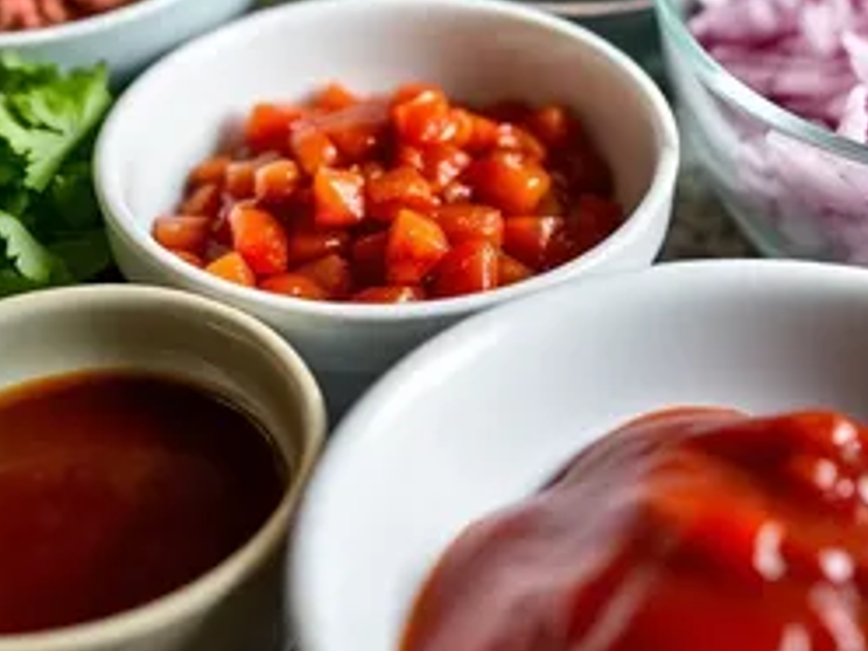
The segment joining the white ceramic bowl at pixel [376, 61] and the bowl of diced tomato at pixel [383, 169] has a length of 0.052m.
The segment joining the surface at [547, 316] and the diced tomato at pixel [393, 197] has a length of 0.074m.
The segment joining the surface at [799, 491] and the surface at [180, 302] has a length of 0.137m.
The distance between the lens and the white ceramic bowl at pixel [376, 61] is 0.691m.
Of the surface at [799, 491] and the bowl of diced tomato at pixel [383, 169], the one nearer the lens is the surface at [799, 491].
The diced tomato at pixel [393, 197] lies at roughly 0.629m from the camera.
